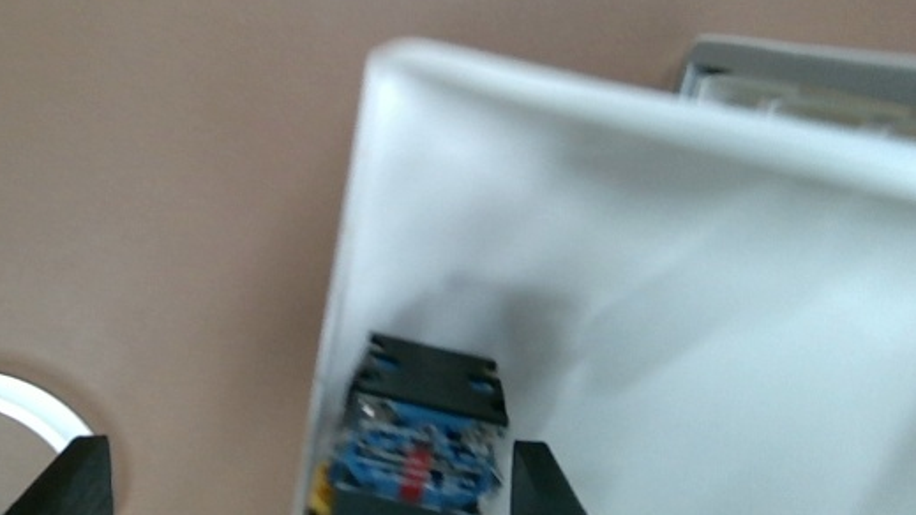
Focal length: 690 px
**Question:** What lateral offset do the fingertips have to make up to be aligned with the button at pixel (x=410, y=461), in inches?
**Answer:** Right: 0.9 in

